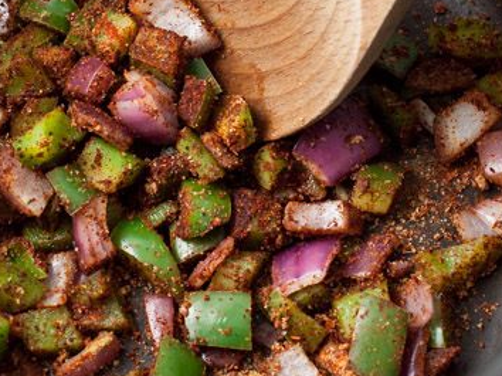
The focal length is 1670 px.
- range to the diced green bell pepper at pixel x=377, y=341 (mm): 448
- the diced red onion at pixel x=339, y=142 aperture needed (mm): 18
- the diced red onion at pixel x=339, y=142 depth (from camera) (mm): 481
